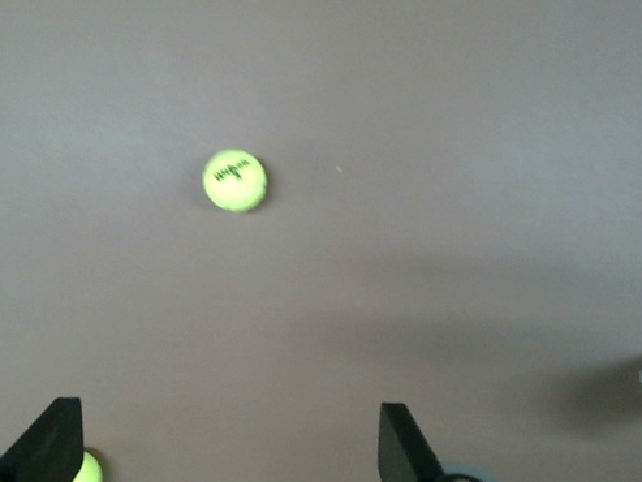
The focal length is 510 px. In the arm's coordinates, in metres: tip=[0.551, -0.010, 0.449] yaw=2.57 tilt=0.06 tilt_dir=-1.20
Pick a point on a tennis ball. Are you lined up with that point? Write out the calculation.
Tennis ball: at (235, 175)
Spot straight below the gripper: (272, 270)
Gap right in the image ≈ -0.036 m
Gap up in the image ≈ 0.111 m
Image right, in the arm's axes = (cos(yaw), sin(yaw)) = (cos(2.57), sin(2.57)) = (-0.841, 0.541)
Image up, in the arm's axes = (-sin(yaw), cos(yaw)) = (-0.541, -0.841)
Move = gap right * image right + gap up * image up = -0.036 * (-0.841, 0.541) + 0.111 * (-0.541, -0.841) = (-0.030, -0.113) m
Target = tip + move = (0.551, -0.010) + (-0.030, -0.113) = (0.521, -0.123) m
Length of the move = sqrt((-0.030)^2 + (-0.113)^2) = 0.117 m
Lined up (within 0.02 m)? 0.117 >= 0.02, so no
